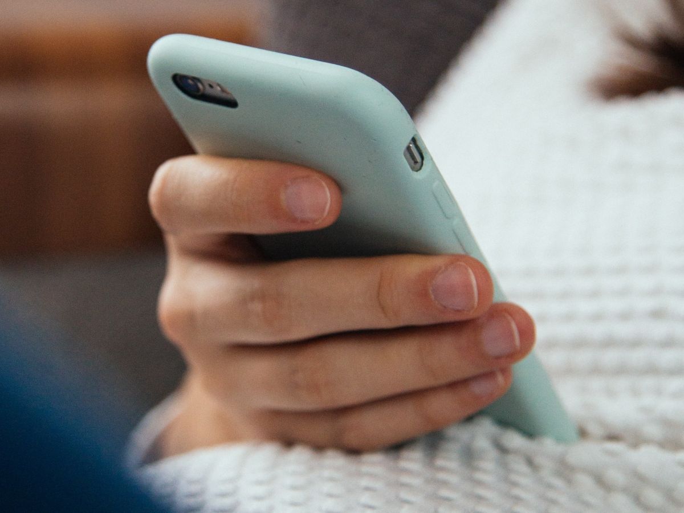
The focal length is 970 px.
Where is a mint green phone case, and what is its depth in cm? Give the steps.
Pixel: (352, 158)
Endpoints: (177, 34), (574, 428)
Size in the image = √((574 − 177)² + (428 − 34)²) = 559 px
Actual size ≈ 12.5 cm
Depth = focal length × actual size / size in the image = 970 × 12.5 / 559 = 21.7 cm
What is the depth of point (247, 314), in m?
0.26
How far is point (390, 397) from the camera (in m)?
0.26
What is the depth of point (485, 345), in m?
0.23
